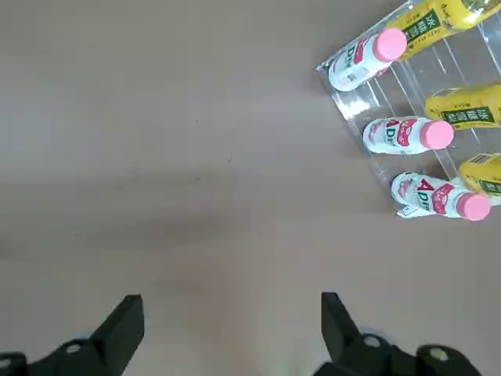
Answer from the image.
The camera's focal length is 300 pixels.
Operator: If a robot that mixes up left and right were told to grab the one on the left in this view, which of the round pink cap at (473, 205) or the white bottle at (369, 56) would it grab?
Robot: the round pink cap
Operator: From the camera's view, which side of the round pink cap at (473, 205), left or right, is farther from the gripper?
Robot: right
Operator: Zoomed in at the top of this image and scrolling down, which of the round pink cap at (473, 205) or the white bottle at (369, 56) comes into view first?
Robot: the white bottle
Operator: Should a person facing the camera turn left to look at the white bottle at (369, 56)?
Robot: yes
